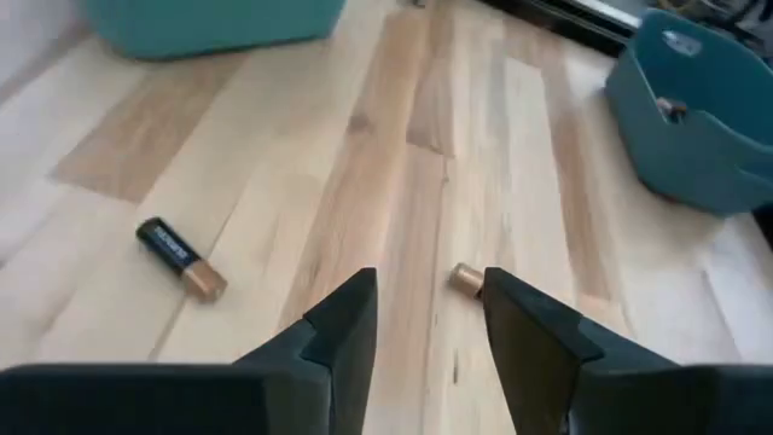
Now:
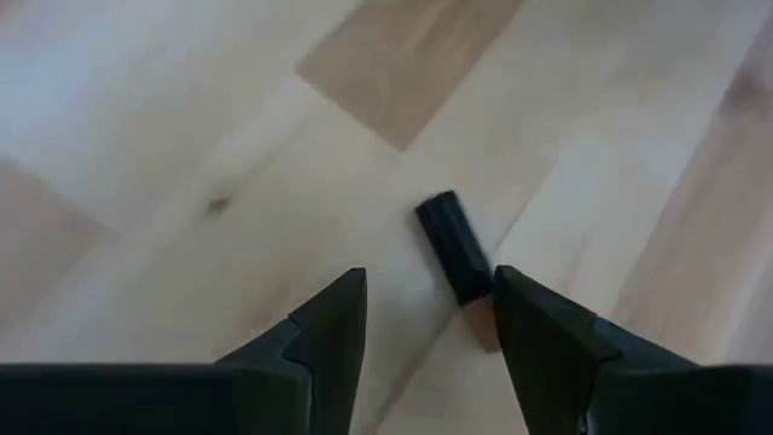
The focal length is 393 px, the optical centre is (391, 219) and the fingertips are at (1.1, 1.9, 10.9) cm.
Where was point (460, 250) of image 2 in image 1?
[170, 250]
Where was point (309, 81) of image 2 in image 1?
[61, 178]
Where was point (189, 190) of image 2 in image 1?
out of view
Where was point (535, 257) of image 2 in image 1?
[243, 241]
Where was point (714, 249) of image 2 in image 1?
[359, 206]
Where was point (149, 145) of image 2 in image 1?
out of view
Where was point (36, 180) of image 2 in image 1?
out of view
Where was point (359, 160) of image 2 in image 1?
[104, 216]
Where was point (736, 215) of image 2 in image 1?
[368, 186]
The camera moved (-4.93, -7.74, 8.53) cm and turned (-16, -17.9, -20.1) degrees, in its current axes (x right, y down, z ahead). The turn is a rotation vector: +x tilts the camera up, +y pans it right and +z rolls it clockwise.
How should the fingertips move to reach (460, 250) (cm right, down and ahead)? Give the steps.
Same point in image 1: (170, 250)
Lens distortion: small
Corrected for the turn = (170, 250) rotated by (16, 17.9, 20.1) degrees = (326, 91)
Disparity in y = 91 - 250 = -159 px
Pixels from centre = 91 - 219 = -128 px
Depth = (focal length × move down - pixels from centre × move ahead) / disparity = (393 × (-7.74) - (-128) × 8.53) / (-159) = (-3041.82 - (-1091.84)) / (-159) = -1949.98 / (-159) = 12.3 cm
Right of the camera = (x - centre x) × depth / focal length = (460 - 391) × 12.3 / 393 = 2.2 cm
Down from the camera = (y - centre y) × depth / focal length = (250 - 219) × 12.3 / 393 = 1.0 cm
Offset = (right, down, depth) - fingertips = (2.2, 1.0, 12.3) - (1.1, 1.9, 10.9) = (1.1, -0.9, 1.4) cm
Between the fingers? no
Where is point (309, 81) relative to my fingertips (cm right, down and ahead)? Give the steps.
Same point in image 1: (61, 178)
Lens distortion: small
Corrected for the turn = (61, 178) rotated by (16, 17.9, 20.1) degrees = (256, -5)
Disparity in y = -5 - 81 = -86 px
Pixels from centre = -5 - 219 = -224 px
Depth = (focal length × move down - pixels from centre × move ahead) / disparity = (393 × (-7.74) - (-224) × 8.53) / (-86) = (-3041.82 - (-1910.72)) / (-86) = -1131.1 / (-86) = 13.2 cm
Right of the camera = (x - centre x) × depth / focal length = (309 - 391) × 13.2 / 393 = -2.8 cm
Down from the camera = (y - centre y) × depth / focal length = (81 - 219) × 13.2 / 393 = -4.6 cm
Offset = (right, down, depth) - fingertips = (-2.8, -4.6, 13.2) - (1.1, 1.9, 10.9) = (-3.9, -6.5, 2.3) cm
Between the fingers? no
